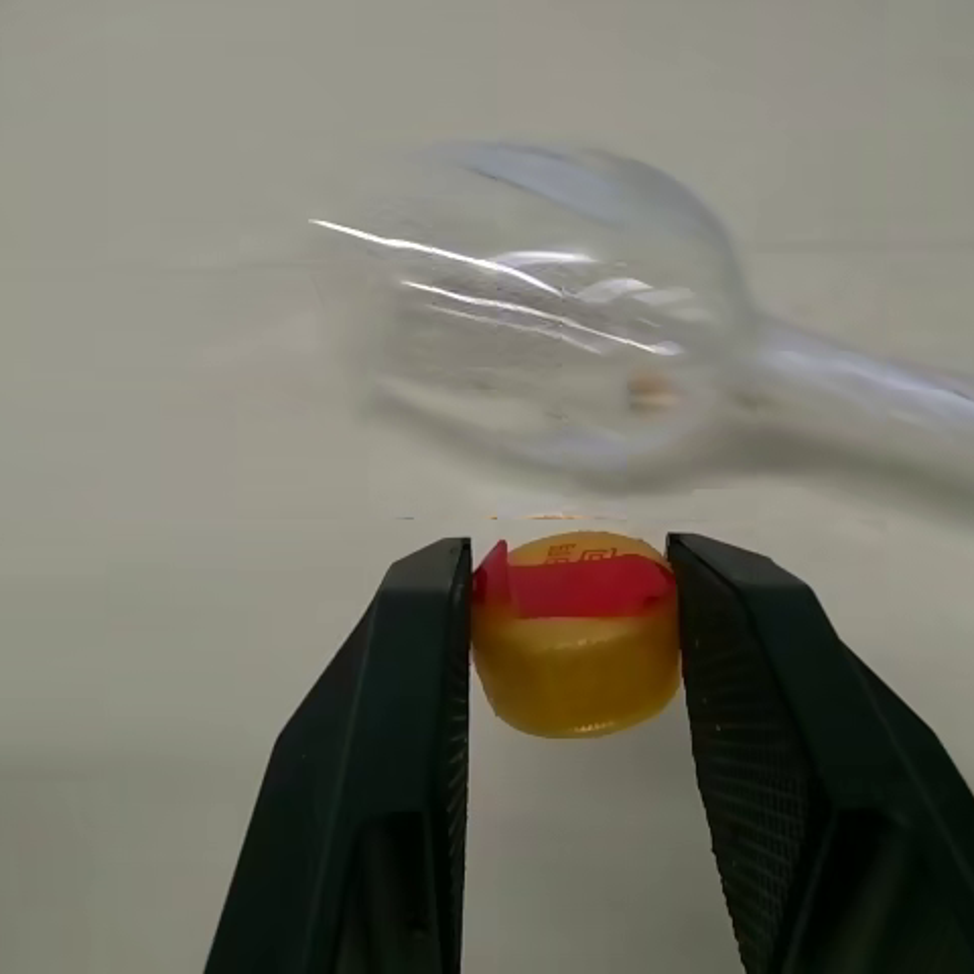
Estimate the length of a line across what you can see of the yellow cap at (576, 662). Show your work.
Actual size: about 2.4 cm
Edges: (571, 532), (579, 737)
Size in the image = sqrt((579 - 571)^2 + (737 - 532)^2) = 205 px
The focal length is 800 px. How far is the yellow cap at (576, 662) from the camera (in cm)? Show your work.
Distance = focal length * actual size / size in the image = 800 * 2.4 / 205 = 9.4 cm
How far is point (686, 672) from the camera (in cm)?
9.1
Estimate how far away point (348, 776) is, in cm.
6.1
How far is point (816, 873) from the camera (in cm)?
6.1
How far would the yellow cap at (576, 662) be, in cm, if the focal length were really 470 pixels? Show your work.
Distance = focal length * actual size / size in the image = 470 * 2.4 / 205 = 5.5 cm
